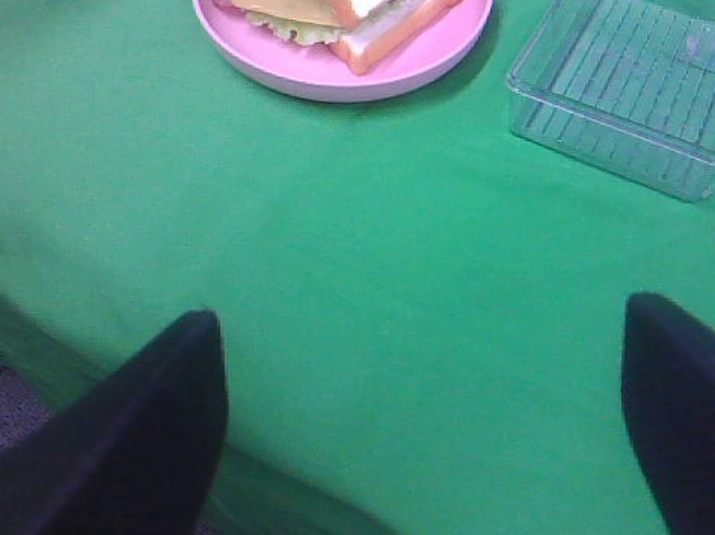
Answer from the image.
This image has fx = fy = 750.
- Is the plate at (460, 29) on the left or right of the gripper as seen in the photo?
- right
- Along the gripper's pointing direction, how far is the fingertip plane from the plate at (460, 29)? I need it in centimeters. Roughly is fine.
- 41 cm
